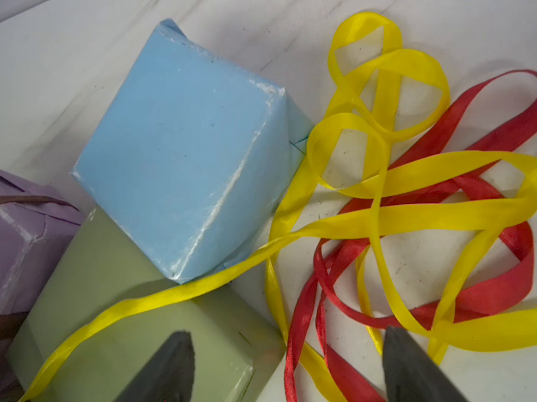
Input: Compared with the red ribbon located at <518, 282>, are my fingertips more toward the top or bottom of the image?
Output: Bottom
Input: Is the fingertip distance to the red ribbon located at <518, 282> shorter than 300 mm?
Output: Yes
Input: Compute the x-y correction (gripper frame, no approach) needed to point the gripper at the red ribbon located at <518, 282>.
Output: Right: 140 mm; down: 52 mm
